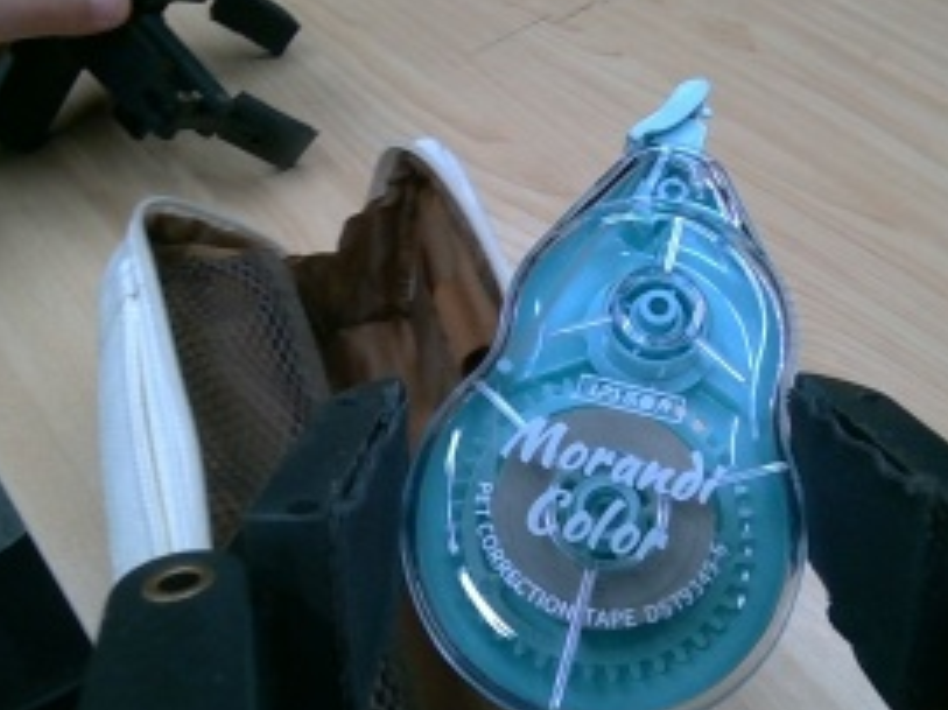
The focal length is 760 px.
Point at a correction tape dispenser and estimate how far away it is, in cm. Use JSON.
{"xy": [606, 543], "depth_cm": 8.8}
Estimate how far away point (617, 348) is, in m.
0.094
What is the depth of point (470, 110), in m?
0.391
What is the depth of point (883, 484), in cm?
7.7
